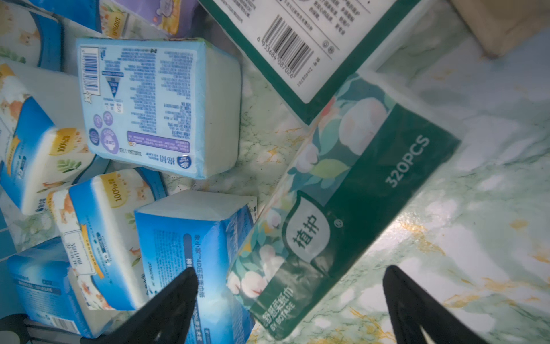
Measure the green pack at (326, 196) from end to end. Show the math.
Actual size ≈ 13.7 cm
Edges: (236, 297), (416, 97)
Size in the image = √((416 − 236)² + (297 − 97)²) = 269 px
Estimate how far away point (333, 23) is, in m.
0.110
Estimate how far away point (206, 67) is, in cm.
14.2
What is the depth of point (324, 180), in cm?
9.1
